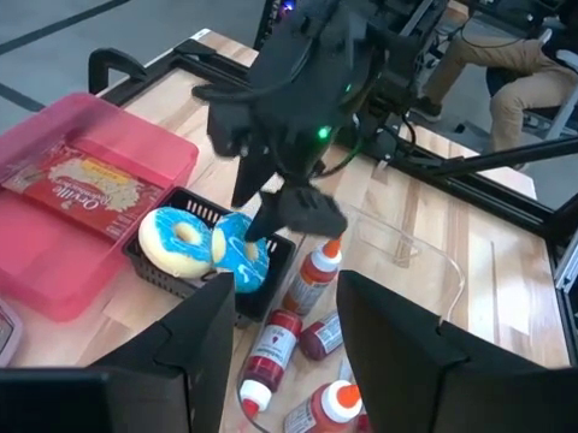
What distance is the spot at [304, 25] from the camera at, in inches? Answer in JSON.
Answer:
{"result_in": 9.8}
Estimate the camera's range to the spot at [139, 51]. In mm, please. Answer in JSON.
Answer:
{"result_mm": 2295}
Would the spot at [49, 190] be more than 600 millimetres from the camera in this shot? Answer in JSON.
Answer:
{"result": false}
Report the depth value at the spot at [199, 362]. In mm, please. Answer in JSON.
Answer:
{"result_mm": 62}
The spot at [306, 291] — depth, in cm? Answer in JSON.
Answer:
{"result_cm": 41.2}
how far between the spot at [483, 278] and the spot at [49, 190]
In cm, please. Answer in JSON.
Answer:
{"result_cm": 60.7}
